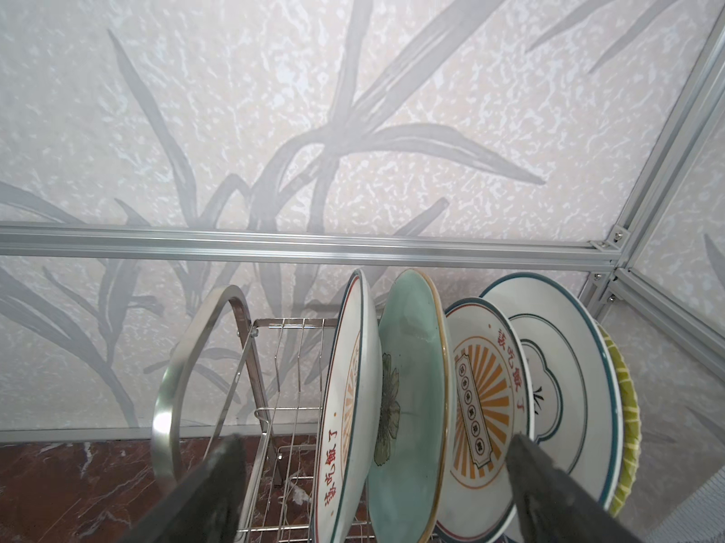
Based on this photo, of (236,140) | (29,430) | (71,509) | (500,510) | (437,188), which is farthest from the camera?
(29,430)

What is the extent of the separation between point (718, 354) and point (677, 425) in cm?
11.8

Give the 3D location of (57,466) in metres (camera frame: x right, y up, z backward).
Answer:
(-0.522, -0.313, -0.542)

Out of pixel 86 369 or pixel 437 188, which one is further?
pixel 86 369

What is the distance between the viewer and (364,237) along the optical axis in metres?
0.42

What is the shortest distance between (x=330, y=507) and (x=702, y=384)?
45.1 cm

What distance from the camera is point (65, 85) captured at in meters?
0.34

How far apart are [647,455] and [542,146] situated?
43.3cm

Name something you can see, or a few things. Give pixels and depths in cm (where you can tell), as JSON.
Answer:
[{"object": "cloud-outline plate", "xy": [560, 367], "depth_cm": 22.8}, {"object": "yellow woven plate", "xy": [626, 409]}, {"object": "sunburst plate", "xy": [350, 400]}, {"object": "dish rack", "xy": [172, 371], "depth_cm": 21.4}, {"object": "pale green plate", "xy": [413, 376]}]

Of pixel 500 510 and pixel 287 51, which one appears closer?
pixel 500 510

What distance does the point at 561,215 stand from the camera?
433 millimetres

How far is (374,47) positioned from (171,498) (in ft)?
1.25

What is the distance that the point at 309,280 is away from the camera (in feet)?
1.57

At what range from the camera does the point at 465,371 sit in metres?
0.28

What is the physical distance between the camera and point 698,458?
354 mm

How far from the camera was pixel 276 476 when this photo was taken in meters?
0.53

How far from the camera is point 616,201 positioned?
1.381ft

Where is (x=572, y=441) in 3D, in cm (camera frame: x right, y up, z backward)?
(14.7, -11.1, -20.7)
